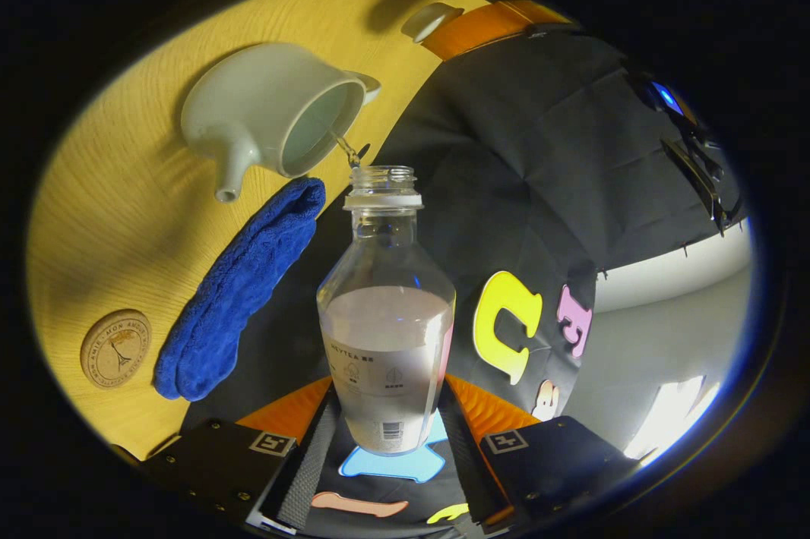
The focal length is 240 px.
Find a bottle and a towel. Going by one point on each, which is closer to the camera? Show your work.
Bottle: pixel (387, 293), depth: about 8.4 cm
Towel: pixel (197, 355), depth: about 21.1 cm
Depths: 8.4 < 21.1
Answer: bottle
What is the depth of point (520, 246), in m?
0.801
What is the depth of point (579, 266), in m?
1.016
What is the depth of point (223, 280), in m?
0.231
